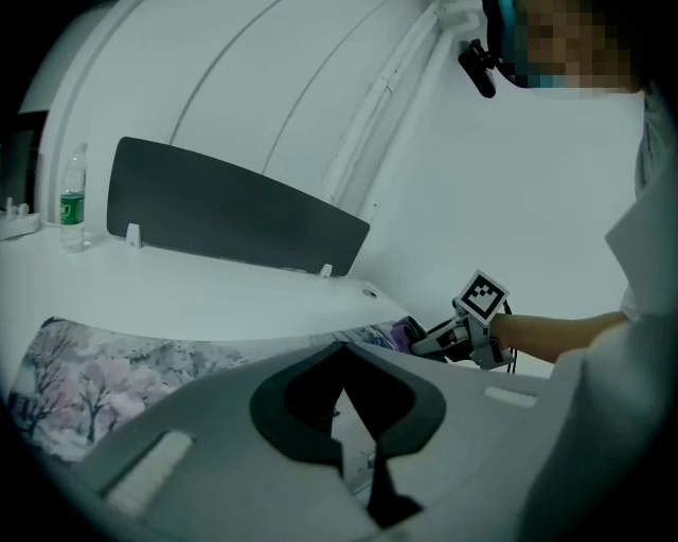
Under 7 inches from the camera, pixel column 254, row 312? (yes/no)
No
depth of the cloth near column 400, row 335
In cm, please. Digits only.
28
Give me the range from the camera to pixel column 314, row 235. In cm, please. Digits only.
50
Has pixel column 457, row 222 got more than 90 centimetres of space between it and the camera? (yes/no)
No
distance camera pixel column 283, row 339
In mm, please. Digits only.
260
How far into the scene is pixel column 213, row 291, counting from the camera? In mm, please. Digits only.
276
